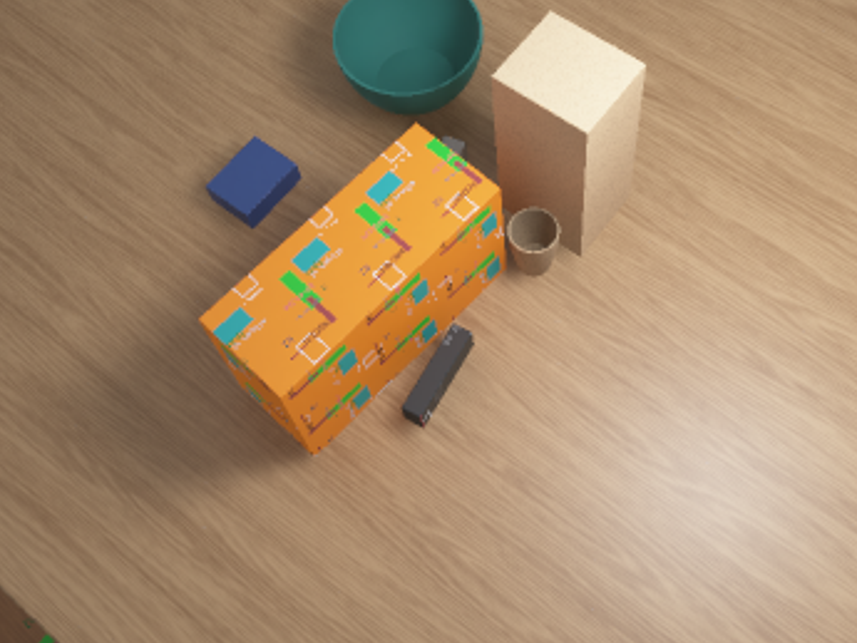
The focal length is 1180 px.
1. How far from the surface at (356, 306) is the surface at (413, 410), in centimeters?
13.1
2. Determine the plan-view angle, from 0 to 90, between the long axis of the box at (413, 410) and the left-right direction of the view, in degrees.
60
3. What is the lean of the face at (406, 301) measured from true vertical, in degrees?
0
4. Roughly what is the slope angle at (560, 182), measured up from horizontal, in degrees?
90
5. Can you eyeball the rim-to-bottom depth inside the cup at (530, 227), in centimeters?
5.4
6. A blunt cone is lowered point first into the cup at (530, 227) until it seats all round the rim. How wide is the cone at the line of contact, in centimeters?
4.2
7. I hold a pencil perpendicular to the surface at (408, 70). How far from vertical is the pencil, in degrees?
0
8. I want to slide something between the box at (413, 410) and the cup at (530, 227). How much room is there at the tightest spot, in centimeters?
7.8
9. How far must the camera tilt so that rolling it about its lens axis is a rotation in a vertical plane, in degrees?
66
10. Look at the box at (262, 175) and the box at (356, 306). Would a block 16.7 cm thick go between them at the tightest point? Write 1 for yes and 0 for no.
0
